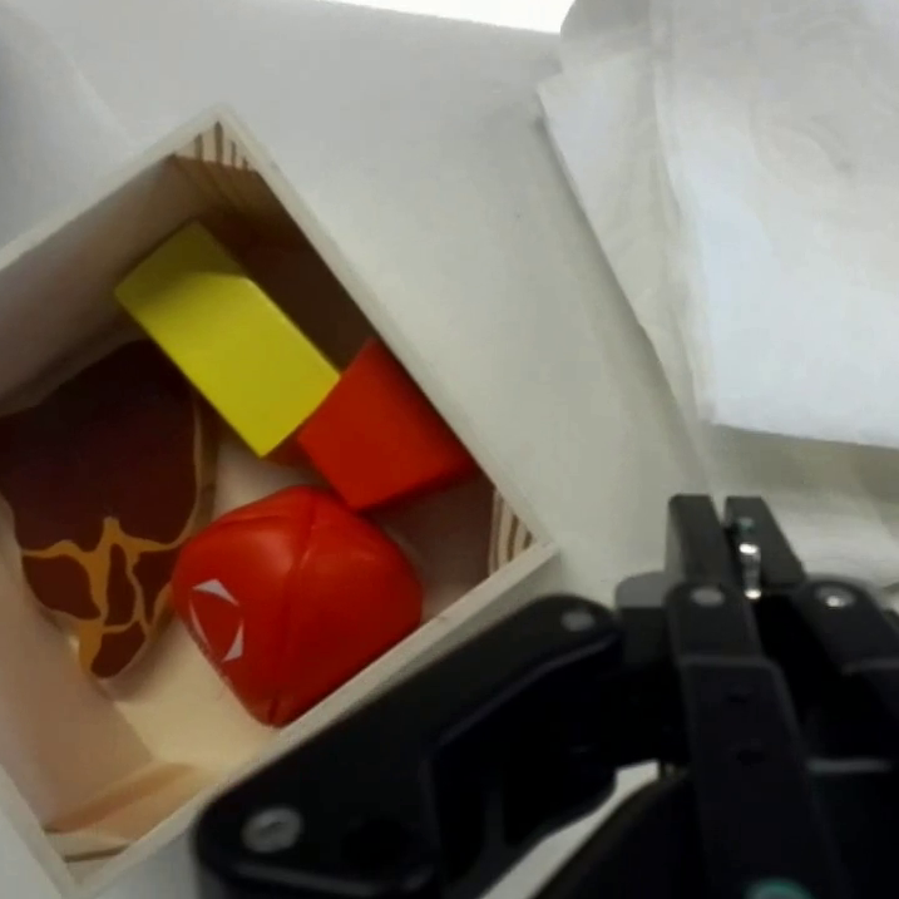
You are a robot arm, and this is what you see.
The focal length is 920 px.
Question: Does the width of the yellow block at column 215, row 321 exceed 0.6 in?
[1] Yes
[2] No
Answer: 1

